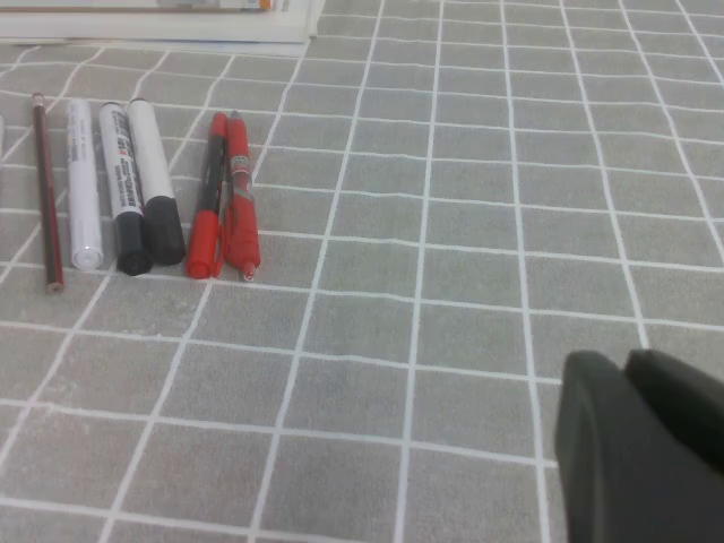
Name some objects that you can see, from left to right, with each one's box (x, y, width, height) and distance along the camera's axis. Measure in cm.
dark red pencil: [32, 93, 31, 201]; 33.0 cm
white marker: [67, 100, 36, 170]; 34.3 cm
white marker: [100, 103, 53, 173]; 31.6 cm
white marker: [127, 98, 59, 167]; 32.8 cm
red pen: [187, 113, 40, 166]; 31.4 cm
red pen: [224, 112, 37, 169]; 32.2 cm

